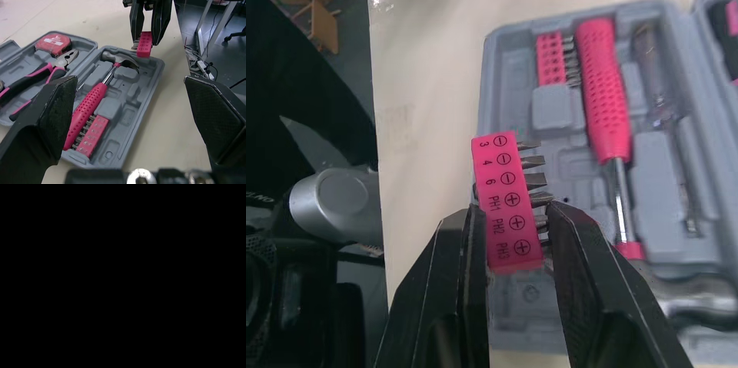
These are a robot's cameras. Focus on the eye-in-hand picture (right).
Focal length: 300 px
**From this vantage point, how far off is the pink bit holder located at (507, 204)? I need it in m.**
Roughly 0.096 m

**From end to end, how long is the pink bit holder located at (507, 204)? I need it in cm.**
Roughly 4.7 cm

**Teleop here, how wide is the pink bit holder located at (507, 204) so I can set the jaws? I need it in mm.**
Roughly 16 mm

